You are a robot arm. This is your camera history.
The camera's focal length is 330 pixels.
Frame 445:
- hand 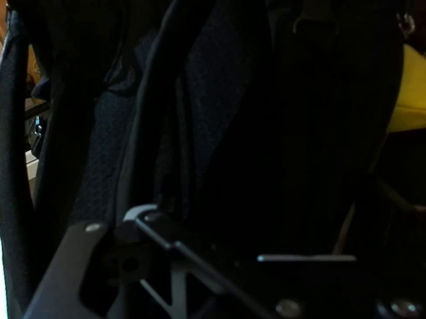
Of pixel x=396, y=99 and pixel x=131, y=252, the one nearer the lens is pixel x=131, y=252.
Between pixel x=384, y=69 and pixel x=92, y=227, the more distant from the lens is pixel x=384, y=69.
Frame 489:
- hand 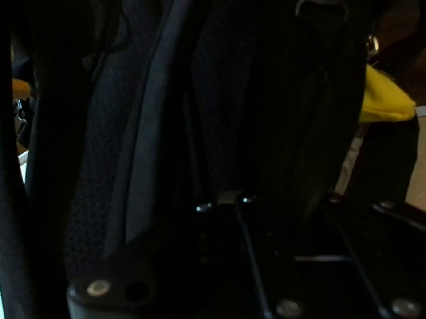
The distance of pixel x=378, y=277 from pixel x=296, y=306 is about 2.4 centimeters.
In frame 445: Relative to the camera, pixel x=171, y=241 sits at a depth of 9.6 centimeters.
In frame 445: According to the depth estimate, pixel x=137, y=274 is 11.6 centimeters from the camera.
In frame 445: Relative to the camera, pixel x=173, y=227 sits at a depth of 10.7 centimeters.
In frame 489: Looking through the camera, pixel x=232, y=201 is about 12.9 centimeters away.
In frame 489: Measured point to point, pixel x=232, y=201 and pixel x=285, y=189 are 2.4 centimeters apart.
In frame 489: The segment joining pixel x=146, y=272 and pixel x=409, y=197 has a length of 25.4 centimeters.
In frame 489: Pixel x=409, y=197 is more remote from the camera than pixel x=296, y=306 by 20.0 centimeters.
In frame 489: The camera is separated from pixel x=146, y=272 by 8.8 centimeters.
